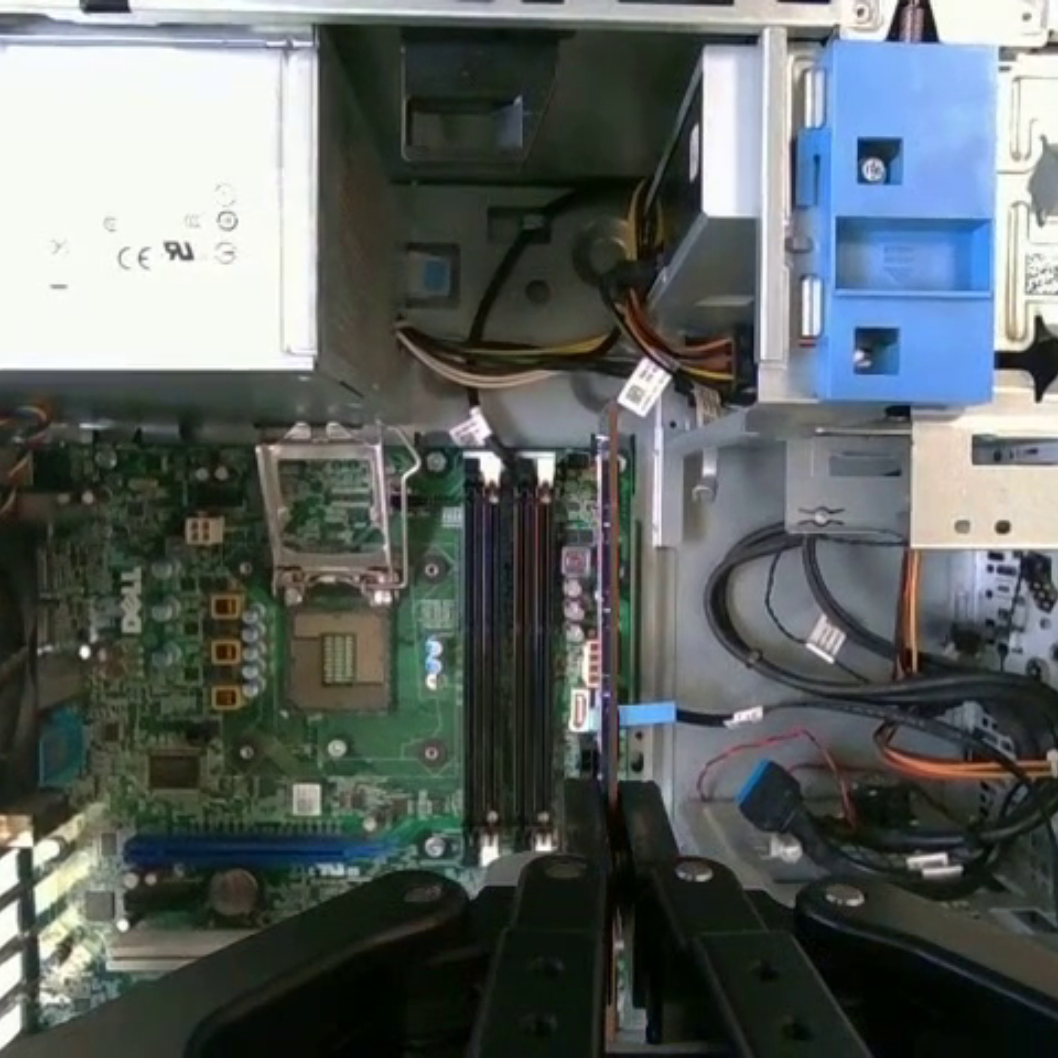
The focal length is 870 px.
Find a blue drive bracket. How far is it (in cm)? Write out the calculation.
Location: (893, 181)
Opposite edges: (892, 401), (898, 44)
Size in the image = sqrt((898 - 892)^2 + (401 - 44)^2) = 357 px
Real size ≈ 8.1 cm
Depth = focal length * real size / size in the image = 870 * 8.1 / 357 = 19.7 cm
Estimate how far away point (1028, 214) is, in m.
0.208
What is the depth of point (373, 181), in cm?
28.1
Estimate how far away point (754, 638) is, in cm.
36.8
